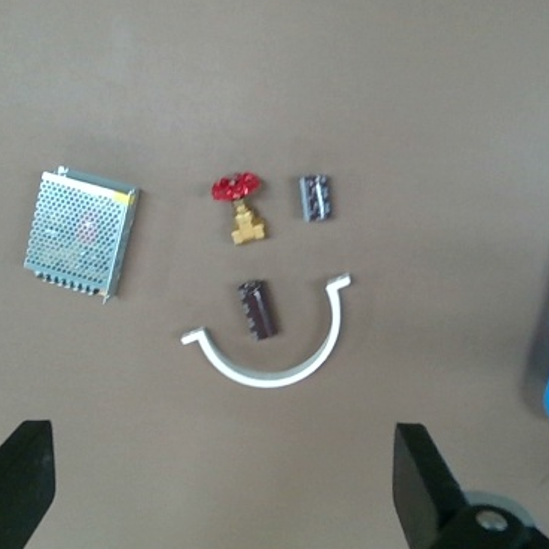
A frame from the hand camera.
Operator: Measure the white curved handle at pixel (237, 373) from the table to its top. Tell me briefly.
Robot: I'd say 26 mm.
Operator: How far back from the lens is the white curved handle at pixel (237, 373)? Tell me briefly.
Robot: I'd say 655 mm.
